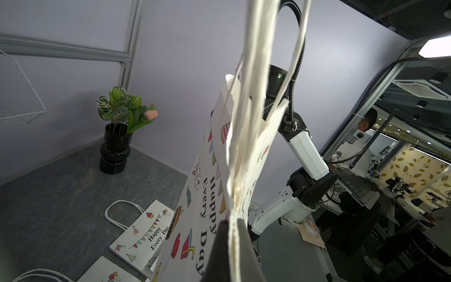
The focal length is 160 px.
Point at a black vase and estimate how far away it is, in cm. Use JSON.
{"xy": [114, 149], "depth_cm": 61.3}
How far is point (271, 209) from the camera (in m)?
0.518
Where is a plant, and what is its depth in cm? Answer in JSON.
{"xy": [122, 110], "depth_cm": 58.7}
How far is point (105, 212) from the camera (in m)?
0.524
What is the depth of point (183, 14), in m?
0.652
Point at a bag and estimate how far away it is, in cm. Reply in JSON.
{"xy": [137, 245], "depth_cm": 49.0}
